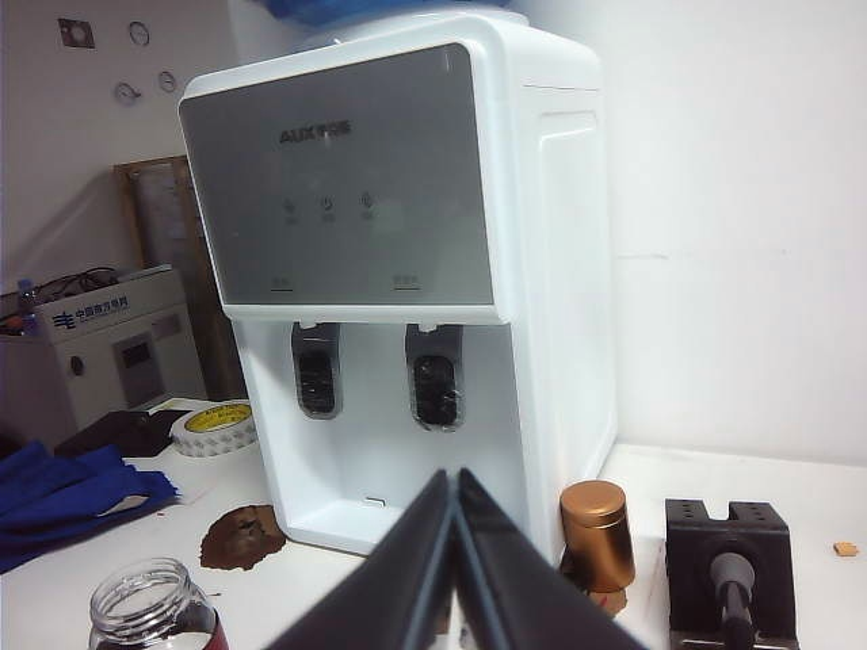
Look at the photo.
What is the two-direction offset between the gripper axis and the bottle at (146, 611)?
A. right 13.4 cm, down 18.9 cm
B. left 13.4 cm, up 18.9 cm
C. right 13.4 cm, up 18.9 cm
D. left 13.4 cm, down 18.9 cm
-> D. left 13.4 cm, down 18.9 cm
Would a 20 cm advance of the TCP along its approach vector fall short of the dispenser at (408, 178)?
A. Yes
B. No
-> A. Yes
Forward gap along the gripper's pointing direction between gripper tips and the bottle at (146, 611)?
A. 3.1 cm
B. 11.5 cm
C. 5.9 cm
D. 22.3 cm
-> B. 11.5 cm
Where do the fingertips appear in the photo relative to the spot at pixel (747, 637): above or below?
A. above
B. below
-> A. above
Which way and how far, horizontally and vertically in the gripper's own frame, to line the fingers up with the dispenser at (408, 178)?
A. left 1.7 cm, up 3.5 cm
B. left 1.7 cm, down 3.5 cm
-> B. left 1.7 cm, down 3.5 cm
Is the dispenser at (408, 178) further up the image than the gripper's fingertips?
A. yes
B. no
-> A. yes
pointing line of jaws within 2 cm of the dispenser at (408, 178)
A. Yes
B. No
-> B. No
